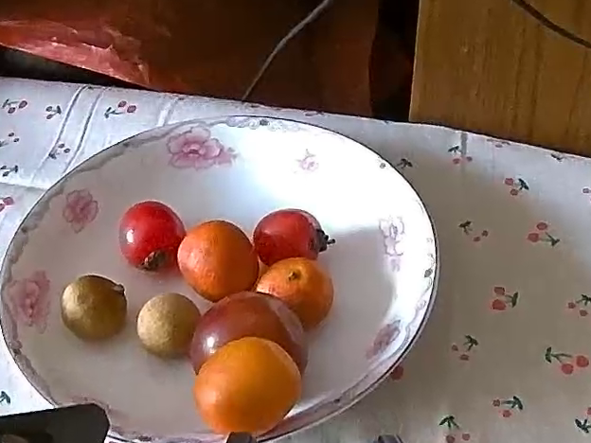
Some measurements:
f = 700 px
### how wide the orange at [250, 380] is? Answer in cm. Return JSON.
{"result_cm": 3.4}

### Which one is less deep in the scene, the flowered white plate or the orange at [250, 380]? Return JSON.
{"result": "orange"}

